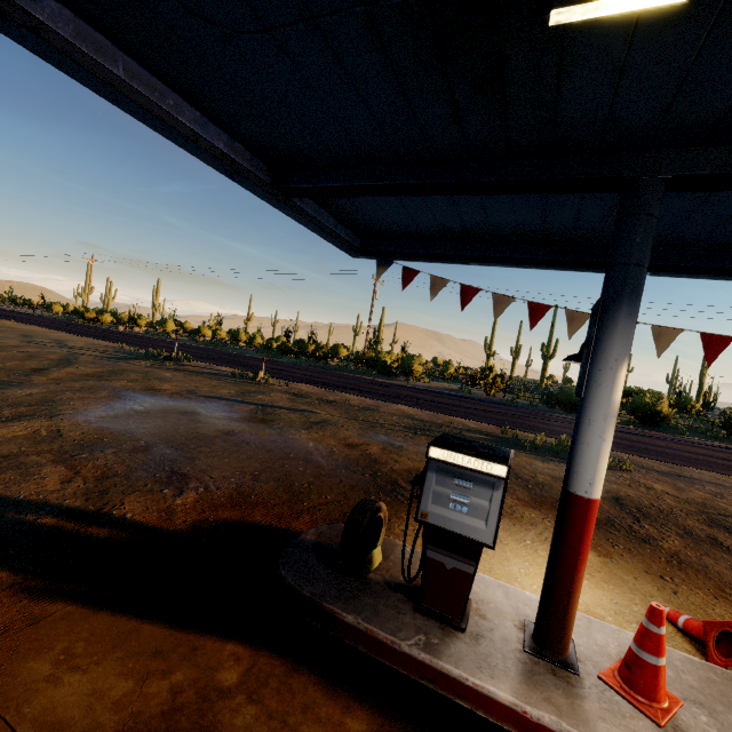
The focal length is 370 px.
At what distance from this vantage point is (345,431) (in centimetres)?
972

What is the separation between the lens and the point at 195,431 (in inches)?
314

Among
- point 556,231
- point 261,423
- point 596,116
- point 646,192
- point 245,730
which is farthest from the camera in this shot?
point 261,423

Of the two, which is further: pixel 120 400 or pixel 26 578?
pixel 120 400

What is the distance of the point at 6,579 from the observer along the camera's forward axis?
3.20 m

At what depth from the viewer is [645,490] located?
8.38 m

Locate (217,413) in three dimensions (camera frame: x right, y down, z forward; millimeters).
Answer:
(-3965, 1271, 9797)

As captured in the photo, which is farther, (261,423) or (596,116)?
(261,423)

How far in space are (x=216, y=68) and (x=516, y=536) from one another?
20.7ft

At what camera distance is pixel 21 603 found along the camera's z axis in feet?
9.85

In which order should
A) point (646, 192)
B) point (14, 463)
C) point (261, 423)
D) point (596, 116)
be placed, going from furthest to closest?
point (261, 423) → point (14, 463) → point (646, 192) → point (596, 116)

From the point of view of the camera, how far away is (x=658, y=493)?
27.1ft

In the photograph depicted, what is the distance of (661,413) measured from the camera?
19.9m

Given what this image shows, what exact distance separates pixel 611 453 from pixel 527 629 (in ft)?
34.0

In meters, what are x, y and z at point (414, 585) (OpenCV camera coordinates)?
(0.49, 2.20, 3.67)

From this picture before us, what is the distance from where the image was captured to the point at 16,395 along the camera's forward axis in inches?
345

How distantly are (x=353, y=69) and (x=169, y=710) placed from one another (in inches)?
171

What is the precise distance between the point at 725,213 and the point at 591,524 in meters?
3.26

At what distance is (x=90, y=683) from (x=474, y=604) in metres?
3.07

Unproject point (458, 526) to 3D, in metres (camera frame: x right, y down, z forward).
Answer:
(0.77, 1.35, 3.08)

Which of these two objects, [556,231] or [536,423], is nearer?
[556,231]

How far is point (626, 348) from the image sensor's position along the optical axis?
2846mm

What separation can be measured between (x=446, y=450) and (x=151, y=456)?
5.48m
